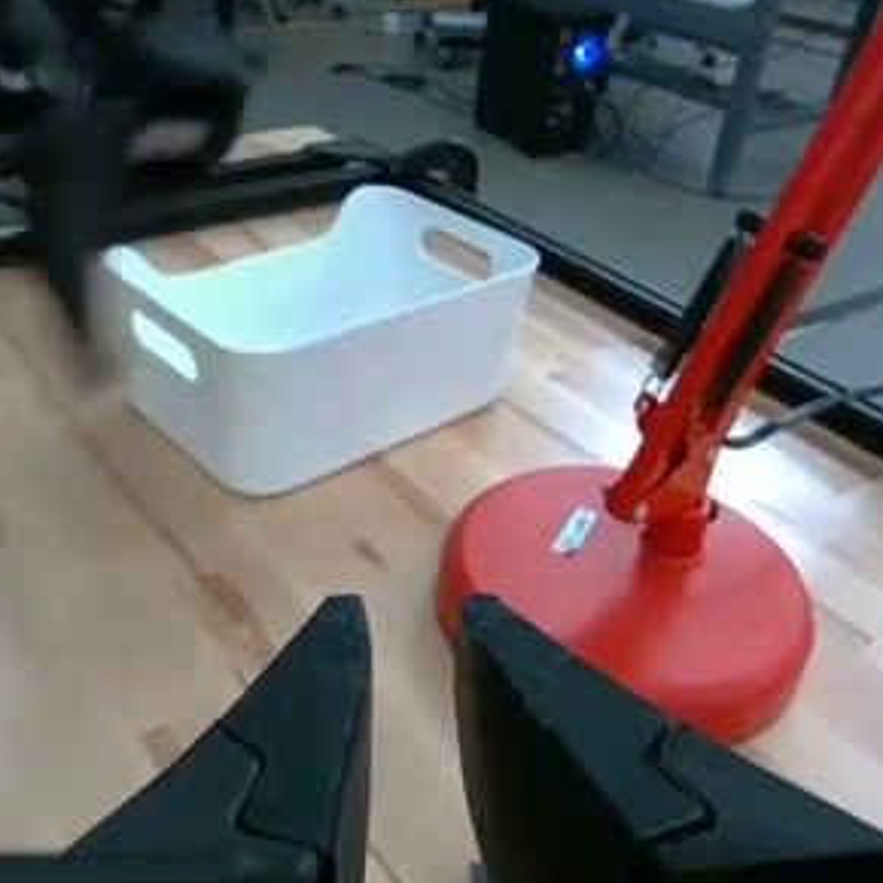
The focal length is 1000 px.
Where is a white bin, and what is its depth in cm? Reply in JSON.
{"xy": [312, 351], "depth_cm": 42.9}
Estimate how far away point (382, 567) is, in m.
0.431
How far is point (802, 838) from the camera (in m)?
0.061
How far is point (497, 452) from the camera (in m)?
0.510
